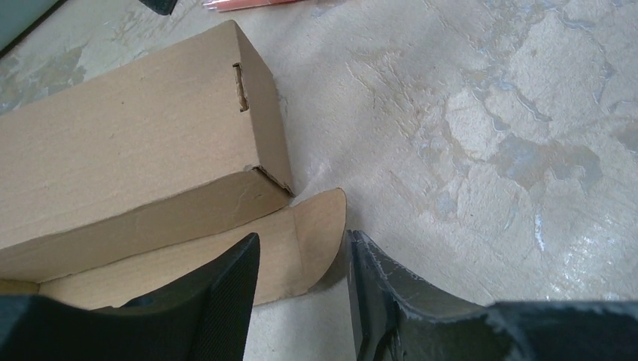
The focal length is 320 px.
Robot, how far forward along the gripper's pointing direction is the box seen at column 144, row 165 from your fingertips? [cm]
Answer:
3.0
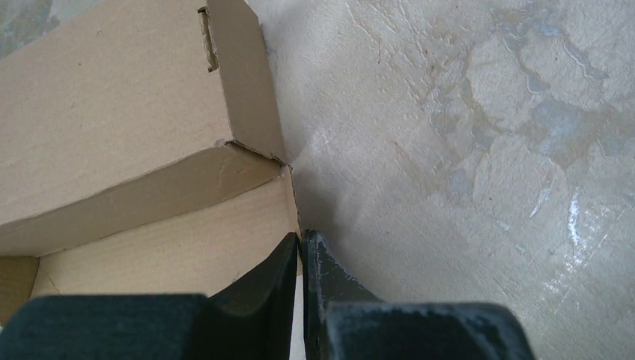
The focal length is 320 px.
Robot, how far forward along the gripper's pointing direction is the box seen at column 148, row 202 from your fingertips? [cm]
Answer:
1.4
